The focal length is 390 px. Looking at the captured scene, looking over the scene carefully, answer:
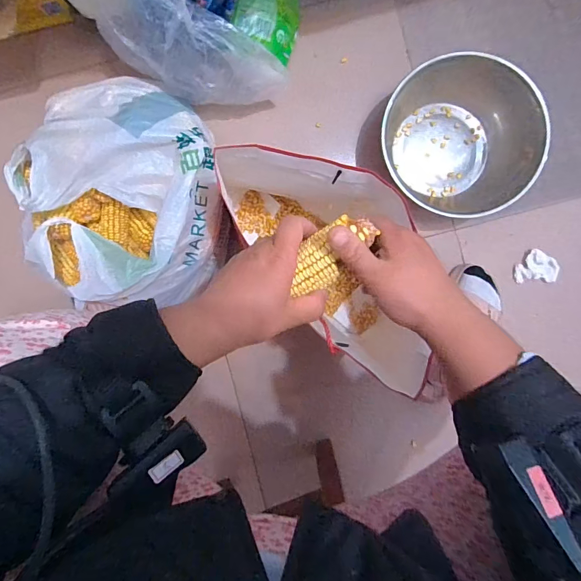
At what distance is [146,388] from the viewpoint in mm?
280

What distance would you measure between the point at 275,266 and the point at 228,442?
2.037ft

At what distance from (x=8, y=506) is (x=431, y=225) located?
750mm

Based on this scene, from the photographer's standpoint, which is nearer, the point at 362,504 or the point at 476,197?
the point at 362,504

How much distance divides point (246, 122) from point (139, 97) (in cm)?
23.1

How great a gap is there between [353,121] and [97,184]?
1.594ft

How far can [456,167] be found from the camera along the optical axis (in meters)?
0.761

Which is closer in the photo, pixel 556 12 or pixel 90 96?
pixel 90 96

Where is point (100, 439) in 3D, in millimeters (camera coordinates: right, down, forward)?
(-129, 98, 271)

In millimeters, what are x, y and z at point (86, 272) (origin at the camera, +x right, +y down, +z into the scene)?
(-328, -32, 609)

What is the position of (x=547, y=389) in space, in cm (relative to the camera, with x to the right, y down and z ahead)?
(17.3, 6.4, 28.1)

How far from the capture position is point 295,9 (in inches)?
27.54

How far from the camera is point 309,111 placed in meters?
0.741

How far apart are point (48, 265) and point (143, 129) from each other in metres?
0.272

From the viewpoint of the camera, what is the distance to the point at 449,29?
71.4 centimetres

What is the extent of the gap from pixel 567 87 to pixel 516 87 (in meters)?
0.160

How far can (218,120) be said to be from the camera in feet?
2.440

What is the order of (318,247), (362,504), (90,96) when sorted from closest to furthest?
(318,247) → (362,504) → (90,96)

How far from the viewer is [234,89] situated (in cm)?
63.5

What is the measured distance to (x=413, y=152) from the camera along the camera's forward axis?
29.80 inches

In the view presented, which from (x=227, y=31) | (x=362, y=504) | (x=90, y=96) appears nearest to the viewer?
(x=362, y=504)

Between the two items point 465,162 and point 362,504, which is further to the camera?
point 465,162

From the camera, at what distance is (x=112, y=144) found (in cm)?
54.3
